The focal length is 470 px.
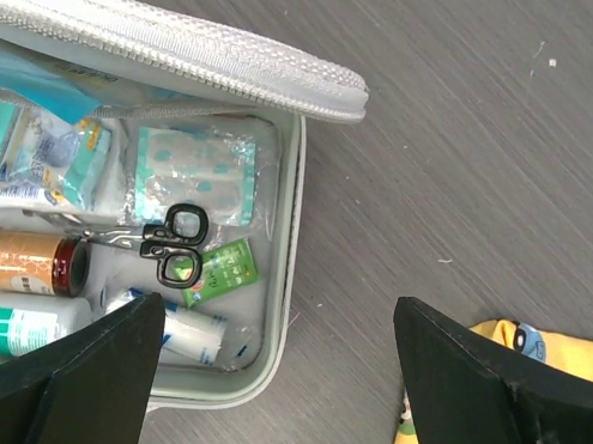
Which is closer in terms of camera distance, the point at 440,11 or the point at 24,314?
the point at 24,314

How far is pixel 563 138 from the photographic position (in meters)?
0.426

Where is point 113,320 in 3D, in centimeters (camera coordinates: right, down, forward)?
(-4.6, 2.5, 11.5)

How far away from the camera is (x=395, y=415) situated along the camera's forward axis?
1.215 ft

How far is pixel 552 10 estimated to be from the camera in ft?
1.462

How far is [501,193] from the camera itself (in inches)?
16.18

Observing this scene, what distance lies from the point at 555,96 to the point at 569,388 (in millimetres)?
427

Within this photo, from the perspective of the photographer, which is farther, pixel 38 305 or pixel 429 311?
pixel 38 305

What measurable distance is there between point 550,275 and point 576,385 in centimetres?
37.0

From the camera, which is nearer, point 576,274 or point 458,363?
point 458,363

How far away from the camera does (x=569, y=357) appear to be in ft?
1.246

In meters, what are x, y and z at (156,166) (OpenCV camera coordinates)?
(-0.105, -0.041, 0.353)

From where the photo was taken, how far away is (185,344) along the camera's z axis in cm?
32.5

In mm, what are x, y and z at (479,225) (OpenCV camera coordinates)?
(156, 4, 404)

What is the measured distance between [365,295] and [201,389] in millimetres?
155

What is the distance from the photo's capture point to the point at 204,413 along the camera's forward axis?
354 millimetres

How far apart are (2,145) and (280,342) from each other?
9.54 inches

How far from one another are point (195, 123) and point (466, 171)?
230 mm

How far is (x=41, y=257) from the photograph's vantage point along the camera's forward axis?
1.019 feet

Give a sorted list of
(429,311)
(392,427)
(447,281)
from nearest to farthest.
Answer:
1. (429,311)
2. (392,427)
3. (447,281)

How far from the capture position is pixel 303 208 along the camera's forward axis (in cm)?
38.8

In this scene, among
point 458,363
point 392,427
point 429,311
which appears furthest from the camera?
point 392,427

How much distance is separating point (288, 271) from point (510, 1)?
13.35 inches
